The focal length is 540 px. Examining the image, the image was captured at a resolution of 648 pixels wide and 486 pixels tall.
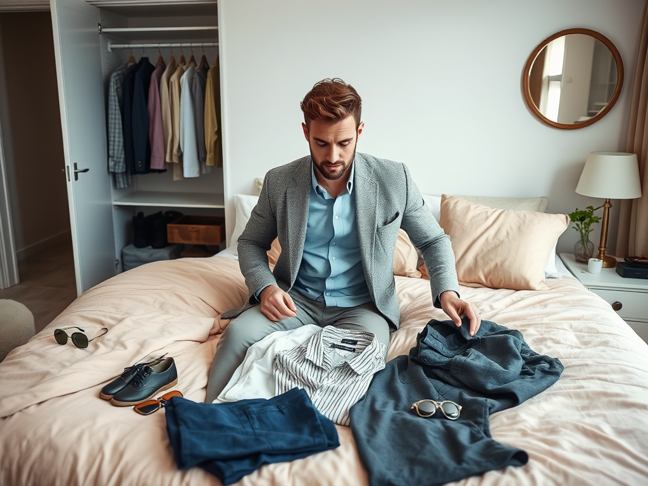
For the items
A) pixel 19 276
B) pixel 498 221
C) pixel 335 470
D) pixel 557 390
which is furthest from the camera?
pixel 19 276

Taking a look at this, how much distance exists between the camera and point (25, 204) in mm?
4551

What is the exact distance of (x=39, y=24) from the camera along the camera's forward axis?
455cm

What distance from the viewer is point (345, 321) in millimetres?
1802

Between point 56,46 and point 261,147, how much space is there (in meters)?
1.25

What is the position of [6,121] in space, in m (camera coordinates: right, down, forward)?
(-2.51, -0.96, 4.25)

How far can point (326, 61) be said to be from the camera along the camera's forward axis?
9.95 ft

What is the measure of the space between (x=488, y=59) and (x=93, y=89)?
239 centimetres

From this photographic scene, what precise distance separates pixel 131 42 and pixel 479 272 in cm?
293

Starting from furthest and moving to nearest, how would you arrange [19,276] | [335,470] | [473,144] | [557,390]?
[19,276]
[473,144]
[557,390]
[335,470]

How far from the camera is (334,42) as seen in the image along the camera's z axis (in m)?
3.00

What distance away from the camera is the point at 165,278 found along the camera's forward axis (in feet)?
7.32

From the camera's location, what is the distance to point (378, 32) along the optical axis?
295 centimetres

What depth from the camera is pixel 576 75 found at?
2826mm

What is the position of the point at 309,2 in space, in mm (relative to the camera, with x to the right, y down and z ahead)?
(-79, -1334, 2979)

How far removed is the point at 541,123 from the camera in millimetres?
2893

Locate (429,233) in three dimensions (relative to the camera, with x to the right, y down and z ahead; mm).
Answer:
(373, -32, 1901)

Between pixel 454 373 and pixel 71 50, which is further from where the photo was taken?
pixel 71 50

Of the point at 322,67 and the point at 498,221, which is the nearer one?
the point at 498,221

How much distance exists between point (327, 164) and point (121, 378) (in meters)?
0.88

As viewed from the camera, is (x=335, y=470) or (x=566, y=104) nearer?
(x=335, y=470)

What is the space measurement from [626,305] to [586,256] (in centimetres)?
34

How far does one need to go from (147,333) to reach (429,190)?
1.87m
